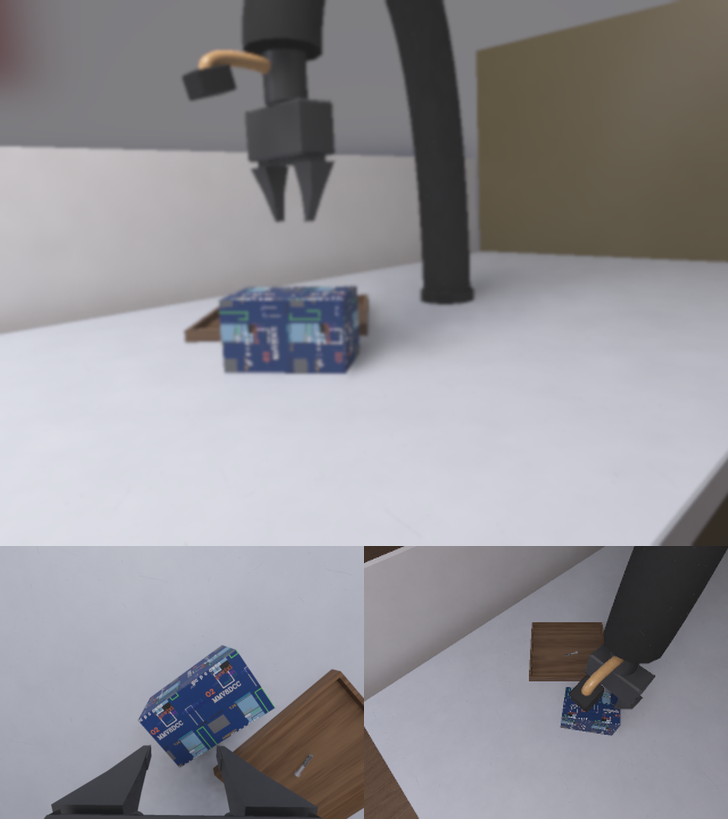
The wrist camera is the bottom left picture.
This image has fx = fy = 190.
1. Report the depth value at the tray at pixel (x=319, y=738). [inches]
Roughly 11.7 in
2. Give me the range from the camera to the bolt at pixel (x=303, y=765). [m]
Roughly 0.304 m
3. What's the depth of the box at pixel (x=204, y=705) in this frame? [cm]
Roughly 20.6 cm
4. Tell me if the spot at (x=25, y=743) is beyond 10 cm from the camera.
Yep
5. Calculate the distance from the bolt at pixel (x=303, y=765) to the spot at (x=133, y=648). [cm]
Roughly 32.4 cm
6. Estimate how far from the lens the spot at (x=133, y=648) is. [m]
Roughly 0.270 m
